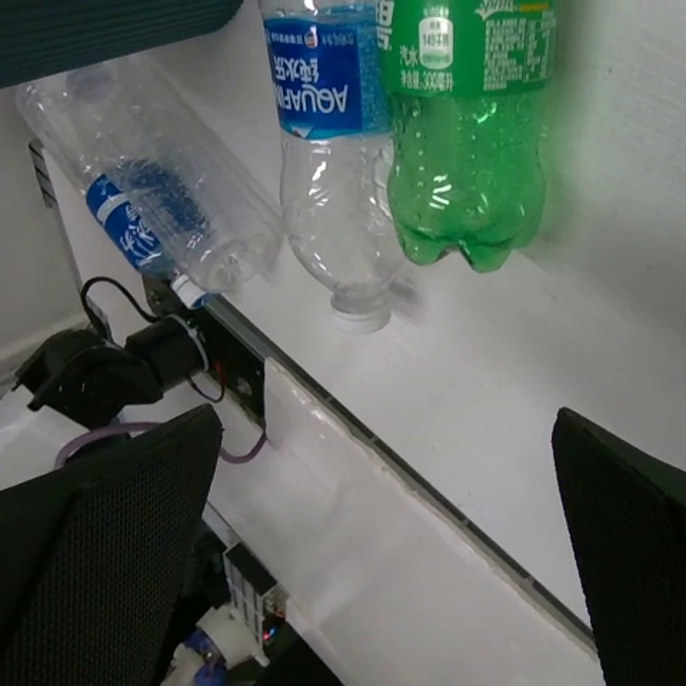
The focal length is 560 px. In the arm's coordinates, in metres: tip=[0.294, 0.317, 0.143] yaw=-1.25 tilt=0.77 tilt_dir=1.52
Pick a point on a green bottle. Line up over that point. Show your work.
Green bottle: pixel (468, 63)
Where the gripper would land: (608, 253)
Gap right in the picture: about -0.035 m
Gap up in the picture: about 0.072 m
Picture right, in the arm's axes = (cos(yaw), sin(yaw)) = (cos(-1.25), sin(-1.25)) = (0.315, -0.949)
Picture up, in the arm's axes = (-sin(yaw), cos(yaw)) = (0.949, 0.315)
Move = gap right * picture right + gap up * picture up = -0.035 * (0.315, -0.949) + 0.072 * (0.949, 0.315) = (0.057, 0.056) m
Target = tip + move = (0.294, 0.317) + (0.057, 0.056) = (0.351, 0.373) m
Distance to move = sqrt(0.057^2 + 0.056^2) = 0.080 m
Lined up before moving (within 0.02 m)? 0.080 >= 0.02, so no
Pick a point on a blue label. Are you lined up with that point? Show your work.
Blue label: pixel (140, 246)
Where the gripper would land: (608, 253)
Gap right in the picture: about -0.330 m
Gap up in the picture: about -0.084 m
Picture right, in the arm's axes = (cos(yaw), sin(yaw)) = (cos(-1.25), sin(-1.25)) = (0.315, -0.949)
Picture up, in the arm's axes = (-sin(yaw), cos(yaw)) = (0.949, 0.315)
Move = gap right * picture right + gap up * picture up = -0.330 * (0.315, -0.949) + (-0.084) * (0.949, 0.315) = (-0.184, 0.287) m
Target = tip + move = (0.294, 0.317) + (-0.184, 0.287) = (0.110, 0.604) m
Distance to move = sqrt((-0.184)^2 + 0.287^2) = 0.341 m
Lined up (within 0.02 m)? 0.341 >= 0.02, so no
